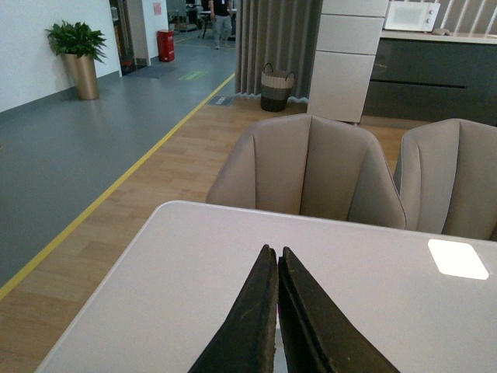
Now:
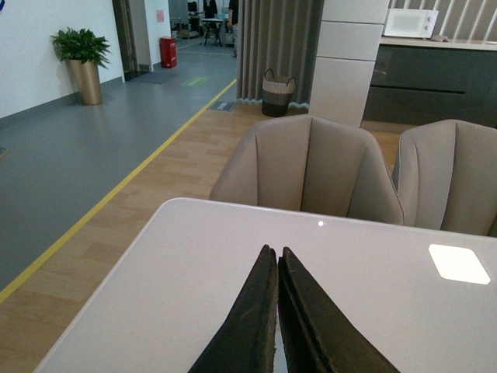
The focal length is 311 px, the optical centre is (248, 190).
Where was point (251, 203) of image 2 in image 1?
[249, 205]
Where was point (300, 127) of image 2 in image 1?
[300, 127]
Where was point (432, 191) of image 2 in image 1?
[435, 192]
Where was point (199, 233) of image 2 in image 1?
[196, 238]
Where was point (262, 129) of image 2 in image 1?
[260, 129]
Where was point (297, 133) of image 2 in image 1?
[296, 133]
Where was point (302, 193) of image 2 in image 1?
[301, 195]
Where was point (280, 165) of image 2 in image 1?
[279, 167]
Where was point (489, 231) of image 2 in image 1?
[491, 235]
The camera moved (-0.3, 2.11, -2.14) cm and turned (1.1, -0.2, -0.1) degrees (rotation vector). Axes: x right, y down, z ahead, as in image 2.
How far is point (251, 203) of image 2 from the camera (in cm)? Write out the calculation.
In image 1: (249, 205)
Lens distortion: small
With the camera's turn undone = (249, 205) rotated by (-1.1, 0.2, 0.1) degrees = (250, 211)
Parallax in y = 211 - 203 = 8 px, too small to triangulate
Depth ~ 84.2 cm
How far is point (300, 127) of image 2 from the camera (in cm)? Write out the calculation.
In image 1: (300, 127)
Lens distortion: small
With the camera's turn undone = (300, 127) rotated by (-1.1, 0.2, 0.1) degrees = (301, 133)
Parallax in y = 133 - 127 = 6 px, too small to triangulate
Depth ~ 79.7 cm
